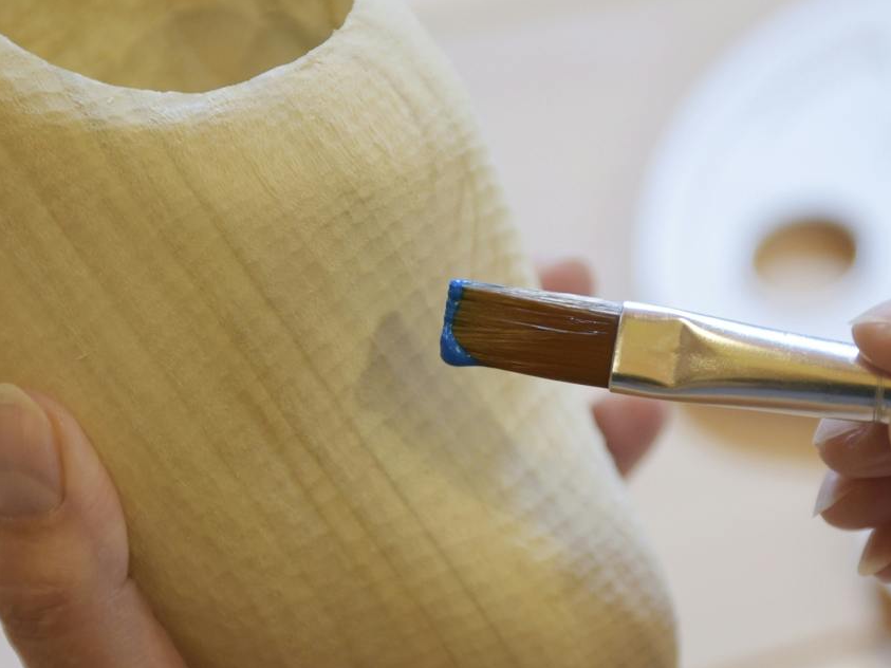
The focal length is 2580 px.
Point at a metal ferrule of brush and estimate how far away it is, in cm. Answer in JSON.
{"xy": [747, 367], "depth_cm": 37.0}
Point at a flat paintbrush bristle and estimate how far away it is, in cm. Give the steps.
Position in the image: (530, 333)
Edges: (445, 320), (612, 344)
Apparent span = sqrt((612 - 445)^2 + (344 - 320)^2) = 169 px
Physical span: about 2.4 cm
Distance from the camera = focal length * physical span / apparent span = 2580 * 2.4 / 169 = 36.6 cm
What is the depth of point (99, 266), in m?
0.394
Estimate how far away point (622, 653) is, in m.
0.423
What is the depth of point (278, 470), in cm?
40.2
